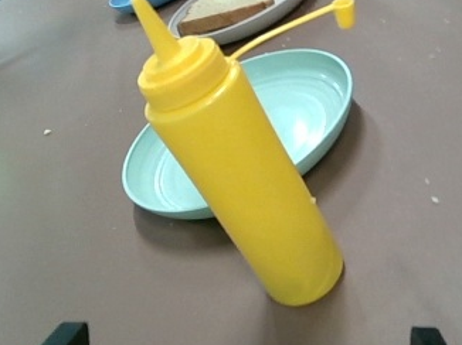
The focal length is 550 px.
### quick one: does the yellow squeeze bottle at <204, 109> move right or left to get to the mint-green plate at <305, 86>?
right

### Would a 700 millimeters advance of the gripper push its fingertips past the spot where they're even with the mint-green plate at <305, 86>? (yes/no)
yes

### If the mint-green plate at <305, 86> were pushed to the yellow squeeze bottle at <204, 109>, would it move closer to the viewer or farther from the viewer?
closer

